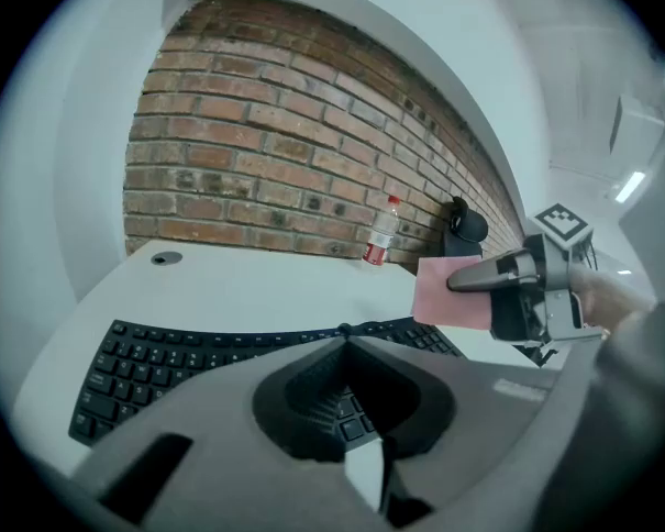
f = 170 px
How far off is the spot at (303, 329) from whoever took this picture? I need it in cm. 22.8 cm, roughly.
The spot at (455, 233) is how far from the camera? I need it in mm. Its depth is about 552 mm.
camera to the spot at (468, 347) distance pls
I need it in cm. Depth: 24.7 cm.
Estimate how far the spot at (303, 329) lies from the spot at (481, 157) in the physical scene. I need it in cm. approx 114.1 cm
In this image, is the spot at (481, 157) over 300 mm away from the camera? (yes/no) yes
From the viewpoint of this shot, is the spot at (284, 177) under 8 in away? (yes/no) no
